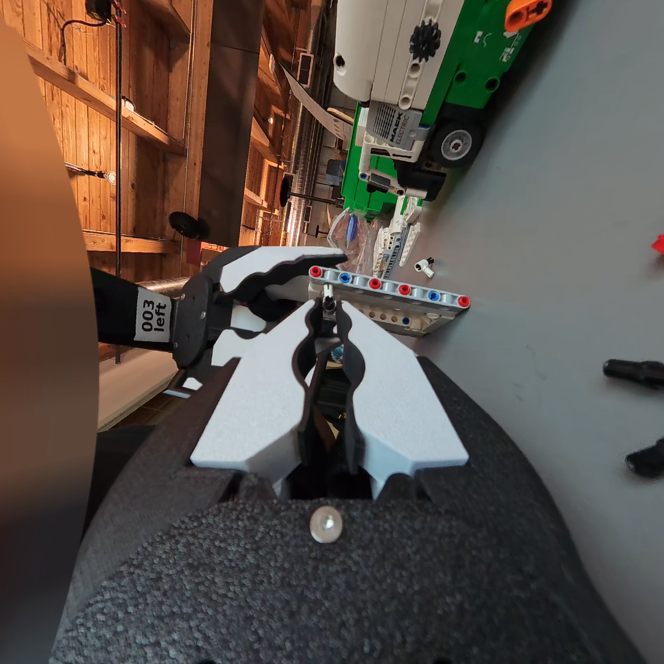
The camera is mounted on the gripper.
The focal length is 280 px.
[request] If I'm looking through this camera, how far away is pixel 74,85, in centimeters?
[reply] about 221.9 centimeters
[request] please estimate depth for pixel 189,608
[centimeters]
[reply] about 4.1 centimeters
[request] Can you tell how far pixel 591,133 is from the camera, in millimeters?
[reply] about 90 millimeters
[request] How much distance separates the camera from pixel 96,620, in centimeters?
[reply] about 4.0 centimeters
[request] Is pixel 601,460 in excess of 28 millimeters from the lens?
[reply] yes
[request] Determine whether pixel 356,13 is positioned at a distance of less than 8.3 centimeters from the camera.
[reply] no
